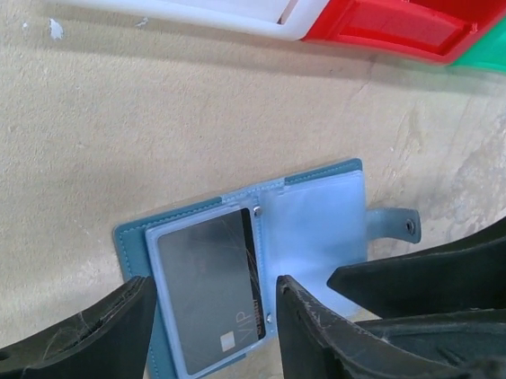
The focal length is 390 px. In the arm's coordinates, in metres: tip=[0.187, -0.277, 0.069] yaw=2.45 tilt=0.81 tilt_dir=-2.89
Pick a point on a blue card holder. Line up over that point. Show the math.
Blue card holder: at (314, 224)
Going straight down, the gripper lands at: (161, 250)
Gap right in the image ≈ 0.100 m
Gap up in the image ≈ 0.003 m
Image right, in the arm's axes = (cos(yaw), sin(yaw)) = (cos(2.45), sin(2.45)) = (-0.770, 0.638)
Image up, in the arm's axes = (-sin(yaw), cos(yaw)) = (-0.638, -0.770)
Move = gap right × image right + gap up × image up = 0.100 × (-0.770, 0.638) + 0.003 × (-0.638, -0.770) = (-0.079, 0.061) m
Target = tip + move = (0.187, -0.277) + (-0.079, 0.061) = (0.108, -0.216) m
Distance to move = √((-0.079)² + 0.061²) = 0.100 m
Lined up already (within 0.02 m)? 0.100 ≥ 0.02, so no
